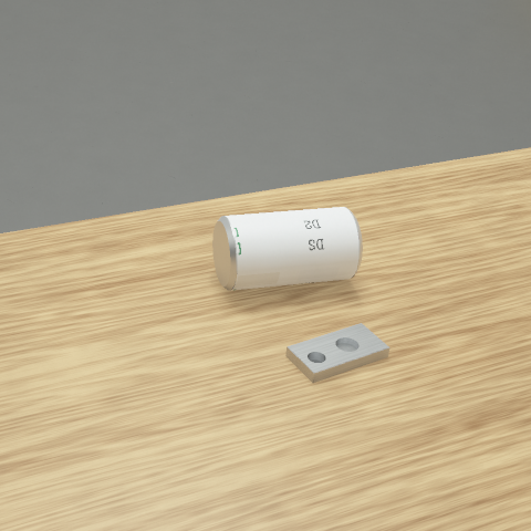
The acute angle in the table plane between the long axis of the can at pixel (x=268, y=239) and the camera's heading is 69°.
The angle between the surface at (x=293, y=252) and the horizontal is 65°.
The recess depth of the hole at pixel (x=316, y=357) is 0.8 cm.
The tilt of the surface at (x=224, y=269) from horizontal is 90°.
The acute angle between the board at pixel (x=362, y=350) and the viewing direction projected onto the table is 54°.
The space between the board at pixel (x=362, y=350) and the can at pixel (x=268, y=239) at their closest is 6.1 cm.
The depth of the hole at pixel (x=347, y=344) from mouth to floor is 0.6 cm.
